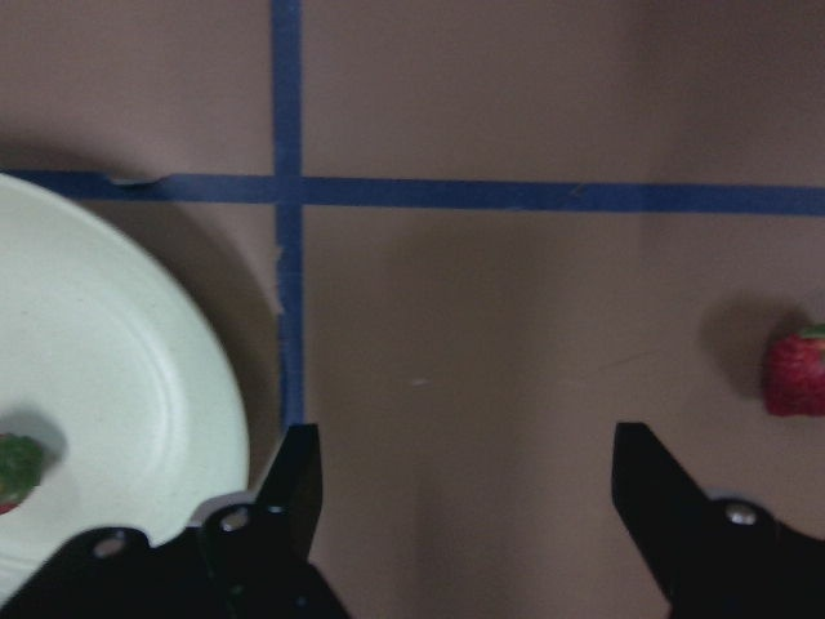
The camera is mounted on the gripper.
To sit at the horizontal centre of the frame, the plate at (116, 373) should move right.
The small red strawberry at (794, 360) sits, compared with the plate at (116, 373), to the right in the photo.
